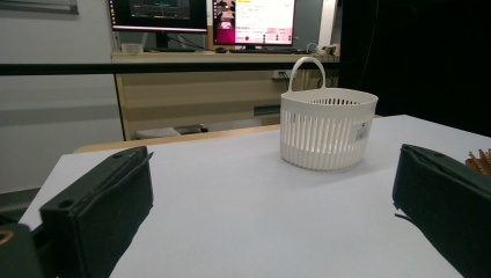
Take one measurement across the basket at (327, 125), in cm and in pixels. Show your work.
Actual span: about 13.6 cm
Edge pixels: (280, 105), (370, 128)
Span in the image = sqrt((370 - 280)^2 + (128 - 105)^2) = 93 px
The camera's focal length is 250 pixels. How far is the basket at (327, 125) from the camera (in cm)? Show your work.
Distance = focal length * actual span / span in the image = 250 * 13.6 / 93 = 36.6 cm
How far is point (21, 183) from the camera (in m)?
1.234
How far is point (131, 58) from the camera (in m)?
1.261
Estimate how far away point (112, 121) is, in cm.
133.2
